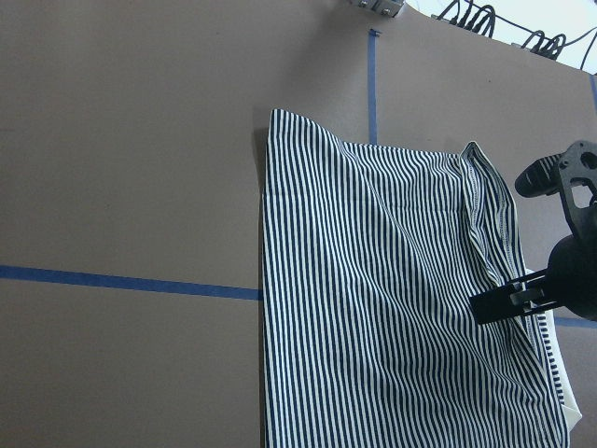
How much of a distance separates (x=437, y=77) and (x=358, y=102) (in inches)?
5.29

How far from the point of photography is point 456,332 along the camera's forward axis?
17.94 inches

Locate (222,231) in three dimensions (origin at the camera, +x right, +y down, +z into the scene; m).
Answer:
(-0.071, 0.004, 0.404)

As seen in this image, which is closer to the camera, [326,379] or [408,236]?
[326,379]

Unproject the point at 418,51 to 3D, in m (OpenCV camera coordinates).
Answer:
(0.155, -0.228, 0.565)

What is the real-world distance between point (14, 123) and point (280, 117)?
23.9 cm

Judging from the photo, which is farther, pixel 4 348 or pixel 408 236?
pixel 408 236

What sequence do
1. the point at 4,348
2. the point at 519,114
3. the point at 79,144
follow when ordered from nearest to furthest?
the point at 4,348 < the point at 79,144 < the point at 519,114

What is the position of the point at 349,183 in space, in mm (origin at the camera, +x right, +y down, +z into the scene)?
(53, -46, 459)

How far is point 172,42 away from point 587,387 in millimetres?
599

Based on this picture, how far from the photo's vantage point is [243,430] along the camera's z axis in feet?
1.19

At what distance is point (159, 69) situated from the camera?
0.43 metres

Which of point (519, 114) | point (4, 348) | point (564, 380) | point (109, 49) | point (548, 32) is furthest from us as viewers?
point (548, 32)

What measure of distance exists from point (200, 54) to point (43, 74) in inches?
5.80

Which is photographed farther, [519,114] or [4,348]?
[519,114]

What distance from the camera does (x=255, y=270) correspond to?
15.93 inches

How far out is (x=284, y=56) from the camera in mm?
487

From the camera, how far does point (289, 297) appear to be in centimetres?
40.7

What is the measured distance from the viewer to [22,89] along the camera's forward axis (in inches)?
14.93

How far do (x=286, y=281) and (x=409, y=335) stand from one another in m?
0.14

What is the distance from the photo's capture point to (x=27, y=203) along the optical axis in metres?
0.35

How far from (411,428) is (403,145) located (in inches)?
12.04

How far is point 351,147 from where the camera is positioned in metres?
0.48
